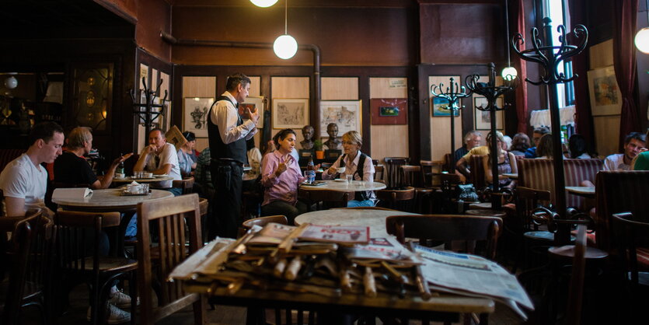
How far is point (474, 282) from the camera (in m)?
0.921
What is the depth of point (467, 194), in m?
4.812
